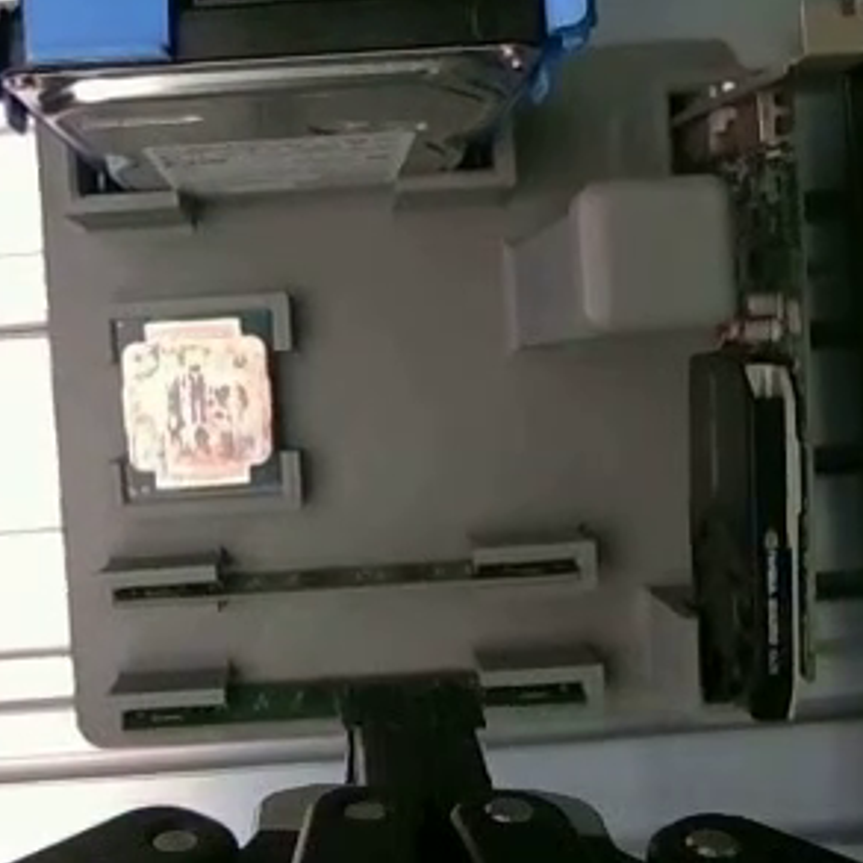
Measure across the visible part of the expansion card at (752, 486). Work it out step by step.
Real size ≈ 15.4 cm
Edges: (736, 102), (762, 717)
Size in pixels = √((762 - 736)² + (717 - 102)²) = 616 px
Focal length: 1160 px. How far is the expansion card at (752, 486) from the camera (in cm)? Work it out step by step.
Depth = focal length · real size / size in pixels = 1160 · 15.4 / 616 = 29.0 cm
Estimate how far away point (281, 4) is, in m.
0.206
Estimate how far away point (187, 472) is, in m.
0.340
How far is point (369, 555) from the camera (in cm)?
35.2
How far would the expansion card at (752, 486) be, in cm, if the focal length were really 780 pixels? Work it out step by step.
Depth = focal length · real size / size in pixels = 780 · 15.4 / 616 = 19.5 cm
